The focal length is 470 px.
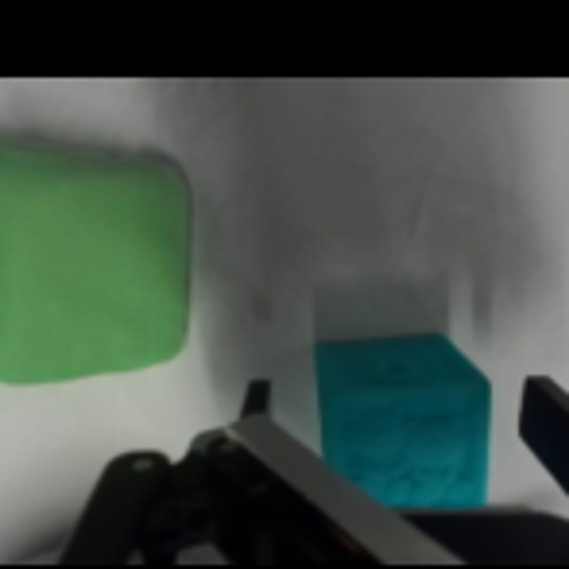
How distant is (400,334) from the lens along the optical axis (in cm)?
18.9

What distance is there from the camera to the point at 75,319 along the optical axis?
0.154 metres

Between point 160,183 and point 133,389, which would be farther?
point 133,389

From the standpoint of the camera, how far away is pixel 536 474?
0.657 ft

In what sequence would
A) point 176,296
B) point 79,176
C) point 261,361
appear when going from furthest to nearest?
1. point 261,361
2. point 176,296
3. point 79,176

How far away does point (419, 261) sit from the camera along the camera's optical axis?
0.184 metres

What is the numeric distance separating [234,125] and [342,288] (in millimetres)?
72

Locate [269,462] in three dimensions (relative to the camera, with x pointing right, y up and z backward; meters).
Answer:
(-0.003, -0.037, -0.094)

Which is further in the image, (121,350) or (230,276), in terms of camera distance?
(230,276)

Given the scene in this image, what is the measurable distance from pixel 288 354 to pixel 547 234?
113mm

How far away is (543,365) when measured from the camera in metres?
0.191

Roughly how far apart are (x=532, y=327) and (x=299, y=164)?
11.5cm

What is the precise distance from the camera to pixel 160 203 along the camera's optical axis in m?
0.158

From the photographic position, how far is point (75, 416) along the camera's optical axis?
7.79 inches

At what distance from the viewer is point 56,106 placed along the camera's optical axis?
6.94 inches

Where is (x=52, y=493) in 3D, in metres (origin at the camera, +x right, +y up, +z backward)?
(-0.103, -0.093, -0.205)

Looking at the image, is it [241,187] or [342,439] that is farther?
[241,187]

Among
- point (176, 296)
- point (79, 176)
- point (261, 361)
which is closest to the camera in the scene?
point (79, 176)

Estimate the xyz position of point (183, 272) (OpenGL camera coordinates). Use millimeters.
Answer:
(-36, 4, -170)

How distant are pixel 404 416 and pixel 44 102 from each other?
166 millimetres

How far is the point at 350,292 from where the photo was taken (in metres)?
0.186

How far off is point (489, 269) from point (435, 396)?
66mm

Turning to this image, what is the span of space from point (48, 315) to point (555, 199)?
0.185 m
